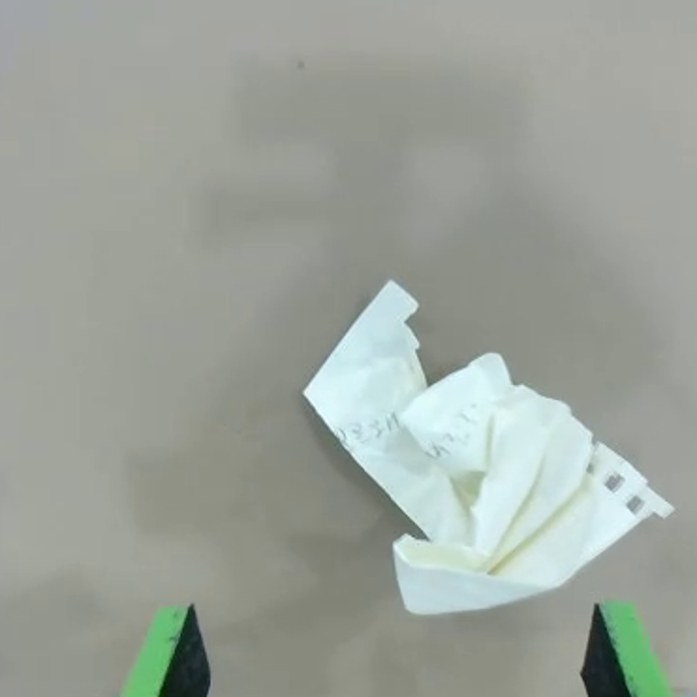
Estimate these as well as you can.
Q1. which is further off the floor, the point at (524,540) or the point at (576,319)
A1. the point at (524,540)

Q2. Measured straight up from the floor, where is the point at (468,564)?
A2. approximately 1 inch

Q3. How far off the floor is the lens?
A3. approximately 7 inches

